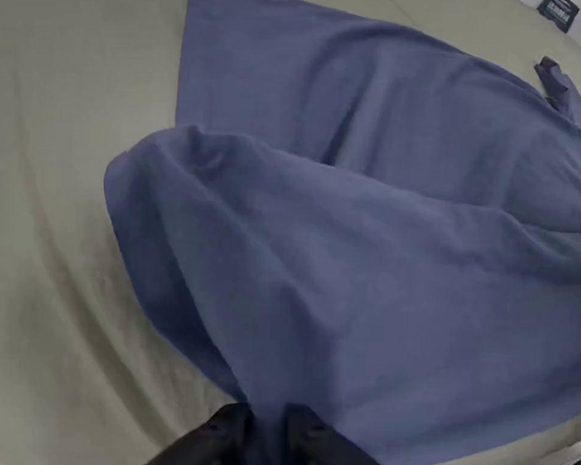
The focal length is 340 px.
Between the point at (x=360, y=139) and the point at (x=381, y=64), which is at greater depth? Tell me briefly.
The point at (x=381, y=64) is more distant.
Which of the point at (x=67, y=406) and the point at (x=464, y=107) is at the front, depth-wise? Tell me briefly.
The point at (x=67, y=406) is in front.
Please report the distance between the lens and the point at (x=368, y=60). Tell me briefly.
It's about 24.0 cm away.
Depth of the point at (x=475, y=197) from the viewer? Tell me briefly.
Approximately 22.3 cm.
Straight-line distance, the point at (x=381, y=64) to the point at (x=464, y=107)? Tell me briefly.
That's roughly 7.5 cm.
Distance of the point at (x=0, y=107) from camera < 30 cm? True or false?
true
